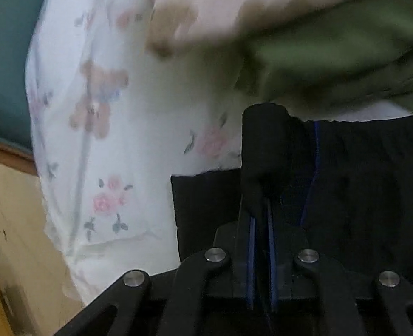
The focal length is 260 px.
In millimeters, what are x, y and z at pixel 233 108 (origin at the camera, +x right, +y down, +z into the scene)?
(18, -40, 174)

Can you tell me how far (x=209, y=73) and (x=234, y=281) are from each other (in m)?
0.150

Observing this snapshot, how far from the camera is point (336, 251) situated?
12.3 cm

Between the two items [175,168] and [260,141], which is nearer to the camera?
[260,141]

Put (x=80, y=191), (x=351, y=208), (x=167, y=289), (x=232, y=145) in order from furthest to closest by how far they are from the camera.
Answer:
(x=80, y=191) > (x=232, y=145) > (x=351, y=208) > (x=167, y=289)

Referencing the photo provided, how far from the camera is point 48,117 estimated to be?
202mm

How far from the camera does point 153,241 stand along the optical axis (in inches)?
6.90

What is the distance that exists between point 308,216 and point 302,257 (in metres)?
0.066

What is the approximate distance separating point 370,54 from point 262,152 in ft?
0.257

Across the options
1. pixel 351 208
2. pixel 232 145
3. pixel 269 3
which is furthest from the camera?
pixel 232 145

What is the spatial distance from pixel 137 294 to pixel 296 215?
0.305 feet

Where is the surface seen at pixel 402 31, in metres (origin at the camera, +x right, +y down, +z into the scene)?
(0.101, -0.071, 0.096)

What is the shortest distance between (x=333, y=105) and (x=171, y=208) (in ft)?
0.419

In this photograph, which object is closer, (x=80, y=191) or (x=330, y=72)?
(x=330, y=72)

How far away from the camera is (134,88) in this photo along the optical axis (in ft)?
0.642

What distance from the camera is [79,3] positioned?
0.221 metres

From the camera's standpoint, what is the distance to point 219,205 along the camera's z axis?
145 mm

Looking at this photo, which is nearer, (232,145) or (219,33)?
(219,33)

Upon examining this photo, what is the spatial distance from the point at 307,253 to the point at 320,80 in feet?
0.302

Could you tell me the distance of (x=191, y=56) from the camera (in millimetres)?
186

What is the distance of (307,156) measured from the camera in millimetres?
136

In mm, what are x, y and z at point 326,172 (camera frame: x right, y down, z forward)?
(67, 3, 136)

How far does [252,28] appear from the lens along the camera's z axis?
107 millimetres
